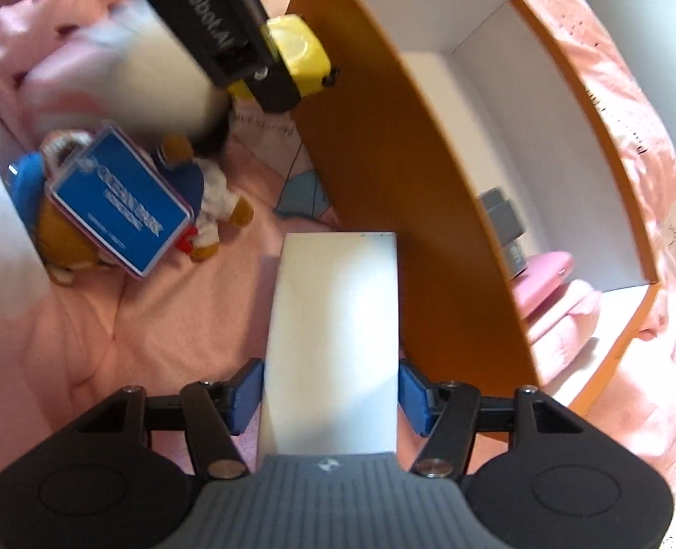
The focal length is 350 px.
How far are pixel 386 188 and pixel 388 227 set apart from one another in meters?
0.022

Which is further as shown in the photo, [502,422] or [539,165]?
[539,165]

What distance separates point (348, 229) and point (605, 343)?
0.193m

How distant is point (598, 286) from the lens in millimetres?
277

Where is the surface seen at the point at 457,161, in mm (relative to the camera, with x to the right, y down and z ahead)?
(49, -46, 133)

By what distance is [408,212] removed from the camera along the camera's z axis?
172 millimetres

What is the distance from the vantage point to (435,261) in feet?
0.552

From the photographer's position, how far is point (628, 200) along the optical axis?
222 millimetres

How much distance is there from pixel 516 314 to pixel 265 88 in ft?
0.498

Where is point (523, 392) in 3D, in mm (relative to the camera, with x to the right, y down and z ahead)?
(51, 32, 83)

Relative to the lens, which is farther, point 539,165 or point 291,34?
point 539,165

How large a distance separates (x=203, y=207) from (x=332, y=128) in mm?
89

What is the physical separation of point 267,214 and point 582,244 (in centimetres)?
28.8

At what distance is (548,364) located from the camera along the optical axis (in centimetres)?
17.9

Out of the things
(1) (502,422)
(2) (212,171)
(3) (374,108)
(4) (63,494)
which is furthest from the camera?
(2) (212,171)

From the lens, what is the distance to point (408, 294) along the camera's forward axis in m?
0.198

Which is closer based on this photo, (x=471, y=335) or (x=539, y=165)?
(x=471, y=335)

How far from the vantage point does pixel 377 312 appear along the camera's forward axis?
0.135m

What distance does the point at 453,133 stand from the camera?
29.8 cm

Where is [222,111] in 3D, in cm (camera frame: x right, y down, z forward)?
(-7.1, -10.2, 19.5)

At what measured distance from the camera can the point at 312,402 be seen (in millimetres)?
119

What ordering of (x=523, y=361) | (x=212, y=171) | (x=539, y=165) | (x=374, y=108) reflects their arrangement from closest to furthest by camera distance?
1. (x=523, y=361)
2. (x=374, y=108)
3. (x=212, y=171)
4. (x=539, y=165)

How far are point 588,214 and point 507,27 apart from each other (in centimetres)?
19.5
